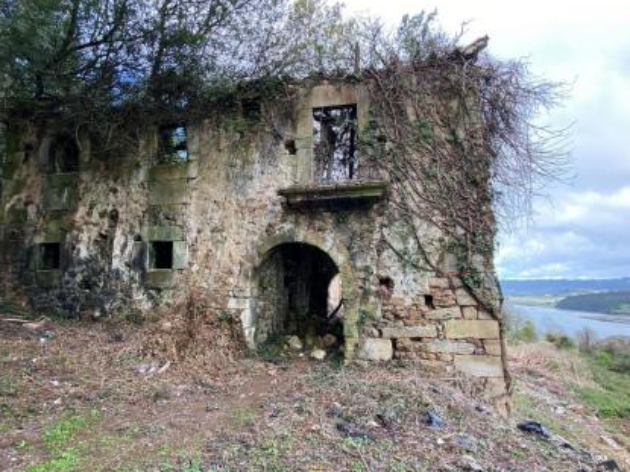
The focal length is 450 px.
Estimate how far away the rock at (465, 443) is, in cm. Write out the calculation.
Endpoints: (450, 437), (476, 448)
True size: about 29.4 cm
Size in the image = sqrt((476 - 450)^2 + (448 - 437)^2) = 28 px
Depth = focal length * true size / size in the image = 450 * 29.4 / 28 = 472.5 cm
